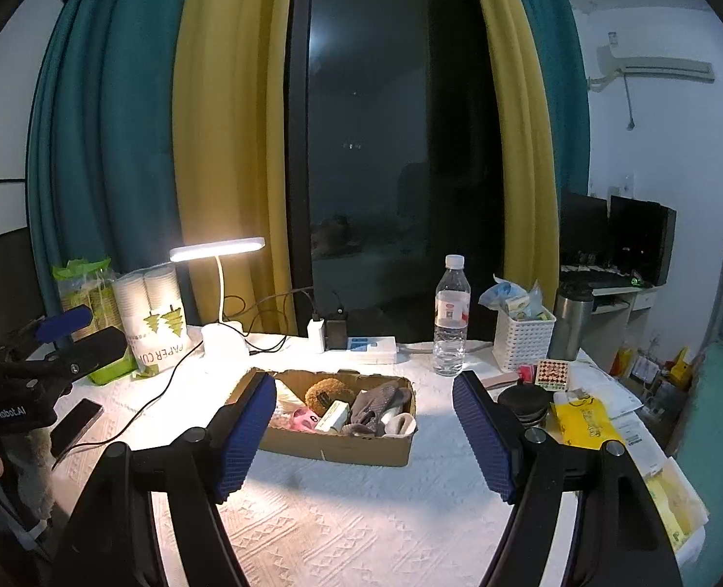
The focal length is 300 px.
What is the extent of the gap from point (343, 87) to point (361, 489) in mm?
1066

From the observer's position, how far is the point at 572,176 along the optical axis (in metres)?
1.215

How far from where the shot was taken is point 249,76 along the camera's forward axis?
59.6cm

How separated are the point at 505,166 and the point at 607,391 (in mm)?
825

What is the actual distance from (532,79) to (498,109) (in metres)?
0.200

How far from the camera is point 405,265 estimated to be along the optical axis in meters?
1.072

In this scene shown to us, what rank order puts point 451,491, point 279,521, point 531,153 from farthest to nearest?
point 531,153
point 451,491
point 279,521

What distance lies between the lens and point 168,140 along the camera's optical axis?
58.7 centimetres

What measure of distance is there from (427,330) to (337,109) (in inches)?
34.59

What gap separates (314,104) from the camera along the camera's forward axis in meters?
0.816

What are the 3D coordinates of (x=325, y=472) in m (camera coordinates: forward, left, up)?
(0.343, 0.048, -0.235)

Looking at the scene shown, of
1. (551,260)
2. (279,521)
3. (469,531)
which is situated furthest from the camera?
(551,260)

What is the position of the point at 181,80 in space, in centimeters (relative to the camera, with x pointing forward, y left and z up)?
(50.2, 45.1, 53.2)

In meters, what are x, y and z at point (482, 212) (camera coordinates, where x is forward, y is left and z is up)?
(1.051, -0.462, 0.310)

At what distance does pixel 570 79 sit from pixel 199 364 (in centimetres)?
202.3

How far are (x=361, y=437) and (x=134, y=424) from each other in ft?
1.313

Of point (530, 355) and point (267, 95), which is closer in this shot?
point (530, 355)

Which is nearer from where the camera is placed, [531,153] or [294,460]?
[294,460]

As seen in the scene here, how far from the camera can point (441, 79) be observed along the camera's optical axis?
905mm

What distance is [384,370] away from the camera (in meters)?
0.573

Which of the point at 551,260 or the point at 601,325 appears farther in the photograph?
the point at 601,325

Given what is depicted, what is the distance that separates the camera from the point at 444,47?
86.9cm

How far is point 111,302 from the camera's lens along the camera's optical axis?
1.486 feet
